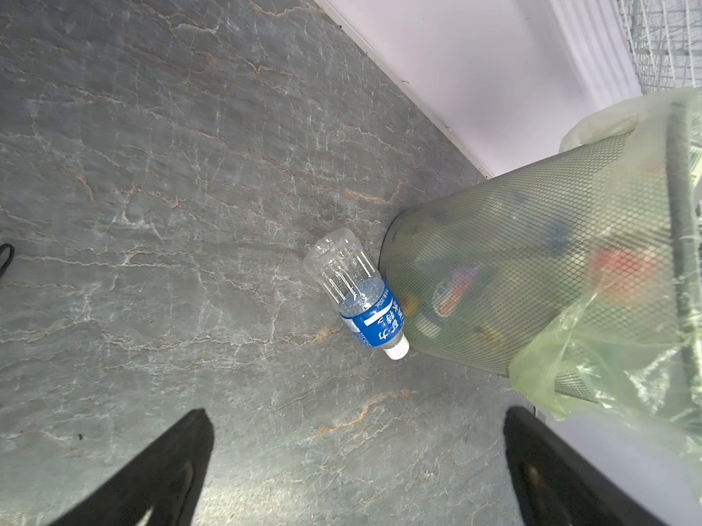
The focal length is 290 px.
Input: Compute the depth of the bin at (517,273) in camera coordinates. Give it in cm.
Output: 25.6
Input: How far off is pixel (593,302) from whoever took this picture in cm?
Output: 20.5
Input: Pixel (190,493): less than 12cm from camera? Return a boolean.
Output: True
Input: Depth to pixel (261,69), please. Give it in cm.
Output: 31.4
Input: Length of the straight line joining the bin at (517,273) and pixel (78,295) in cm?
Output: 34.6
Input: how far is it pixel (350,271) to pixel (42,372)
Give it in cm.
Output: 24.4
Input: Range to pixel (350,271) in cm?
Output: 30.8
Input: how far away is pixel (42,372) from the camera in this shot
Give it in cm.
Output: 20.3
